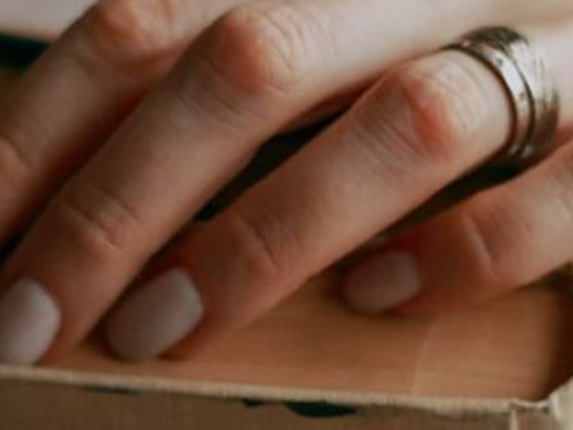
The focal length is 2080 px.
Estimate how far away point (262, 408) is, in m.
0.276
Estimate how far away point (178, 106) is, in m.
0.293
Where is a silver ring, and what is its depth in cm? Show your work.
Location: (518, 89)
Endpoints: (496, 26), (538, 154)
Span in pixels = √((538 - 496)² + (154 - 26)²) = 135 px
True span ≈ 2.0 cm
Distance from the camera = focal length · true span / span in pixels = 2080 · 2.0 / 135 = 30.8 cm
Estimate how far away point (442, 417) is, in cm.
27.0
